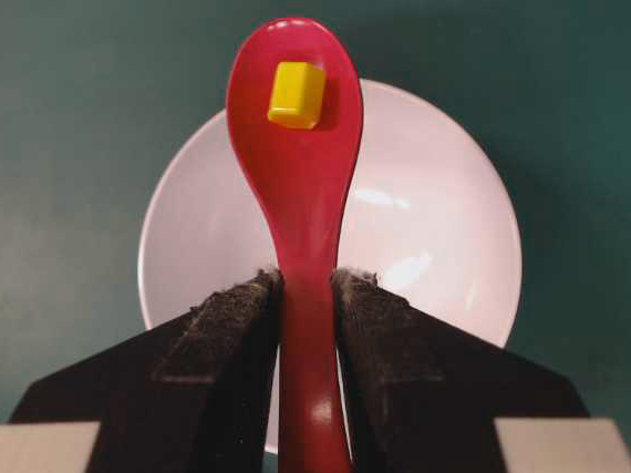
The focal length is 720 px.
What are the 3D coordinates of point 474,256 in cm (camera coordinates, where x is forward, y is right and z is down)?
(29.7, 6.6, 0.8)

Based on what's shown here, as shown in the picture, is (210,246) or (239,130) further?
(210,246)

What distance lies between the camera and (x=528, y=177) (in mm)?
341

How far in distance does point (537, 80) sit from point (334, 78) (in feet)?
0.674

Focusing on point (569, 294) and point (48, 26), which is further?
point (48, 26)

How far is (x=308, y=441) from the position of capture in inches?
5.65

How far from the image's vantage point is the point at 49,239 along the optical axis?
36.9cm

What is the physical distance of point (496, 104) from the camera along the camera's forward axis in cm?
34.9

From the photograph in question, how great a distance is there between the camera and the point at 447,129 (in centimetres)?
28.6

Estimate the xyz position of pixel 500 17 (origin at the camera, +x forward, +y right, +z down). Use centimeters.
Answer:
(35.5, 9.1, -10.7)

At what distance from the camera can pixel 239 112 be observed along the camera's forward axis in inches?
6.89

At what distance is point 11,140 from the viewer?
380 millimetres

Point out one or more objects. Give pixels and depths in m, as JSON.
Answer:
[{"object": "glossy red spoon", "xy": [299, 171], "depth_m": 0.171}, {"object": "smooth white bowl", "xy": [433, 227], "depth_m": 0.321}, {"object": "faceted yellow block", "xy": [296, 94], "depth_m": 0.168}]

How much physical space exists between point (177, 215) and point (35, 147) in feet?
0.395

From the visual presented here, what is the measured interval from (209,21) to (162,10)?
2.7cm

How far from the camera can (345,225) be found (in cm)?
33.7

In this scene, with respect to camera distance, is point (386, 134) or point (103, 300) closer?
point (386, 134)

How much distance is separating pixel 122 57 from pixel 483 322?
0.231 m
